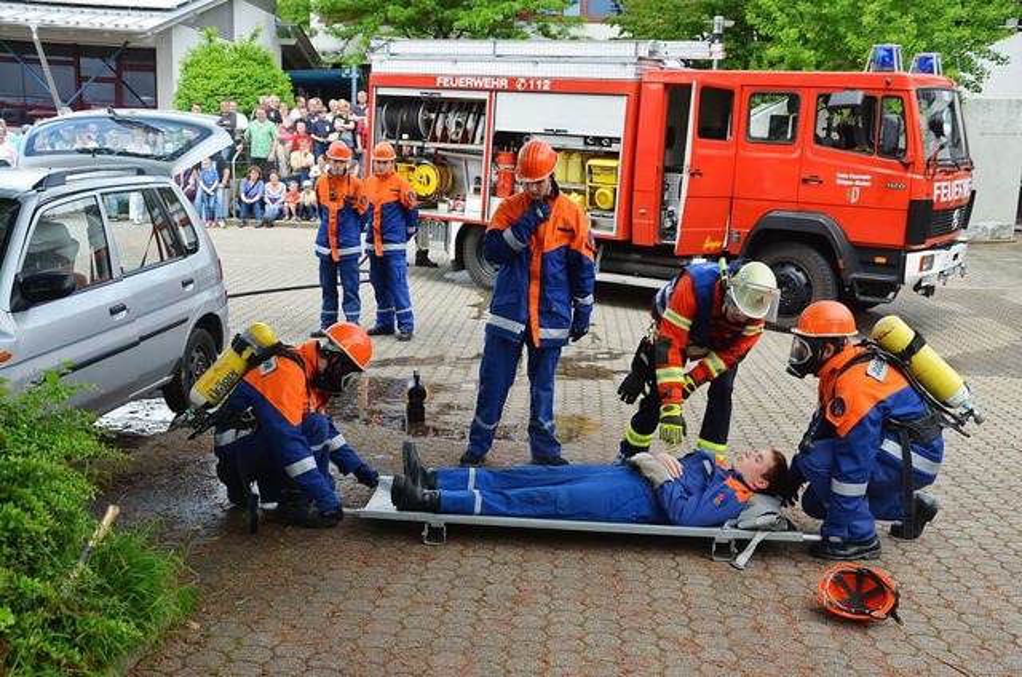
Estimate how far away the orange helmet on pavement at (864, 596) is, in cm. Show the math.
Endpoints: (817, 593), (899, 593)
Physical size ≈ 36.2 cm
Apparent size = 899 − 817 = 82 px
Focal length ≈ 1100 px
Depth = focal length × physical size / apparent size = 1100 × 36.2 / 82 = 485.6 cm
